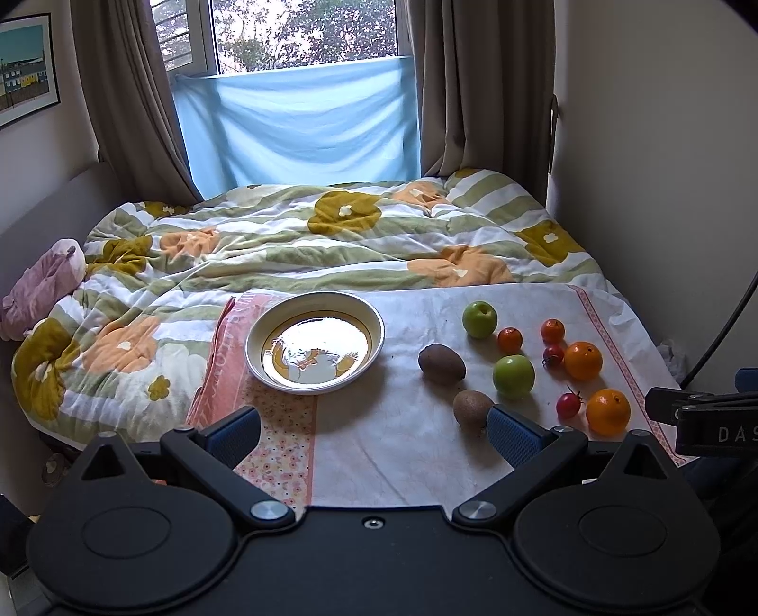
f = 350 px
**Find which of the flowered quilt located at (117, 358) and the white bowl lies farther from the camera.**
the flowered quilt

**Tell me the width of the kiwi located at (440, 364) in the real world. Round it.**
5 cm

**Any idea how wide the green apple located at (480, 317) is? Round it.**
5 cm

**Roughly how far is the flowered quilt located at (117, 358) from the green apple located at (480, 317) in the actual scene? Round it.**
90 cm

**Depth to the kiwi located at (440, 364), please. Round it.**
44 cm

